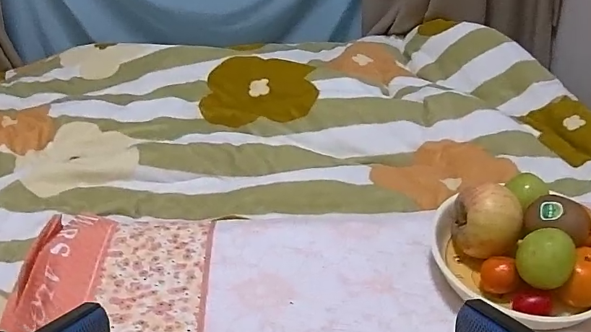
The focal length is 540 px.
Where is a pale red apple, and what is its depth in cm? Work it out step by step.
Position in the image: (488, 219)
Edge pixels: (486, 184), (488, 258)
Span in the image = √((488 - 486)² + (258 - 184)²) = 74 px
Actual span ≈ 6.8 cm
Depth = focal length · actual span / span in the image = 540 · 6.8 / 74 = 49.6 cm
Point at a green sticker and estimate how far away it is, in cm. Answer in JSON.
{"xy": [550, 211], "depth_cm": 44.0}
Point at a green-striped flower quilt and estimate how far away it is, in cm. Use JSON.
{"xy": [161, 130], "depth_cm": 108.0}
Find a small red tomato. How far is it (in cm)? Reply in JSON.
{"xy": [531, 302], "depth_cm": 41.4}
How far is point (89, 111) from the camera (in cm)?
115.5
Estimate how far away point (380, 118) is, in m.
1.05
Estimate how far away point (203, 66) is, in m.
1.26
